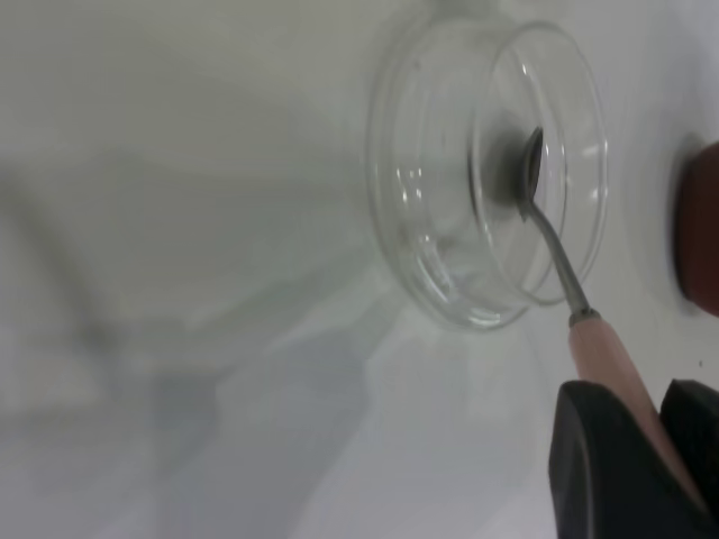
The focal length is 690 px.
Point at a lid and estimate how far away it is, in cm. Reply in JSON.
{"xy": [427, 258], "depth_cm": 19.4}
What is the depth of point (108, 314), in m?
0.125
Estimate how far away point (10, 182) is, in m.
0.113
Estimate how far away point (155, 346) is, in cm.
13.2
